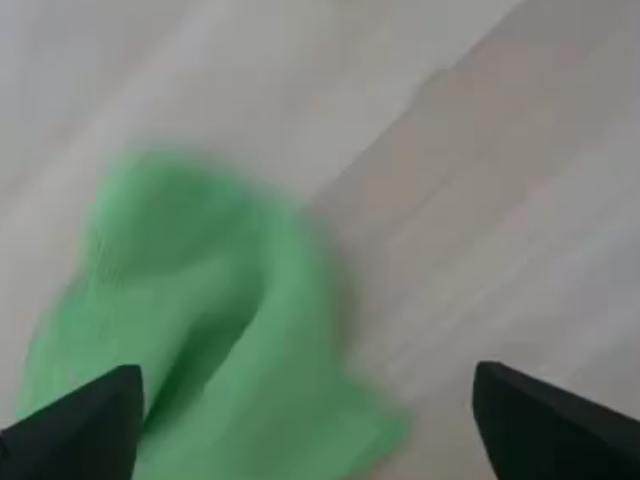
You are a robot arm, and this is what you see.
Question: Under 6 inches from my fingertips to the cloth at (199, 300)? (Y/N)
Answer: Y

